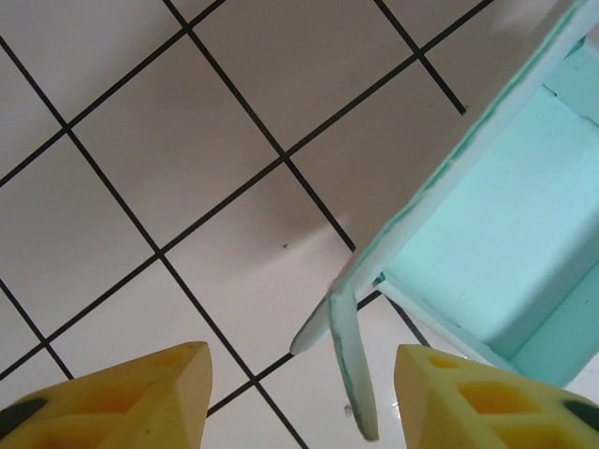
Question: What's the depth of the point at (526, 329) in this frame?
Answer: 219 mm.

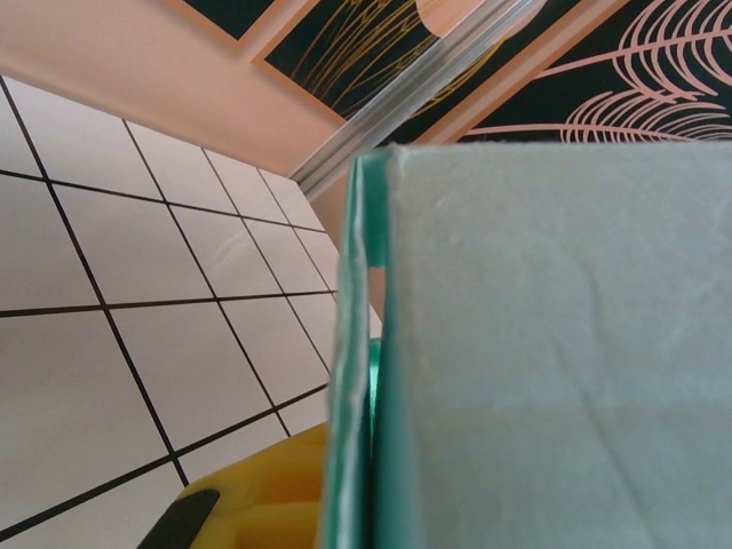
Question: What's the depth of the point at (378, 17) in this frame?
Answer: 529 mm.

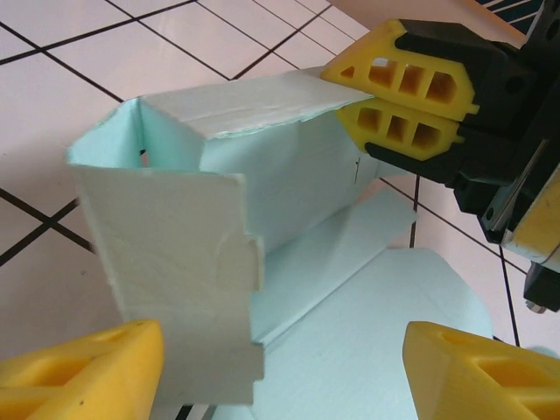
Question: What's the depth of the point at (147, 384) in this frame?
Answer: 85 mm.

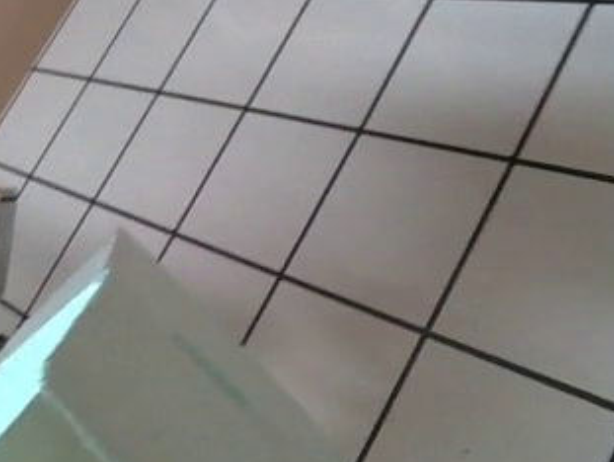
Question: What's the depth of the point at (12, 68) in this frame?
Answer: 753 mm.

